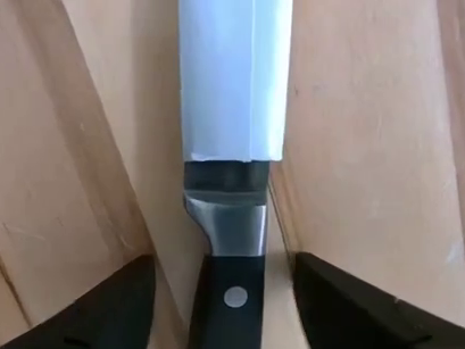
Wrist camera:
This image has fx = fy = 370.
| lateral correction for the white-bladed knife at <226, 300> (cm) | 0.3 to the left |
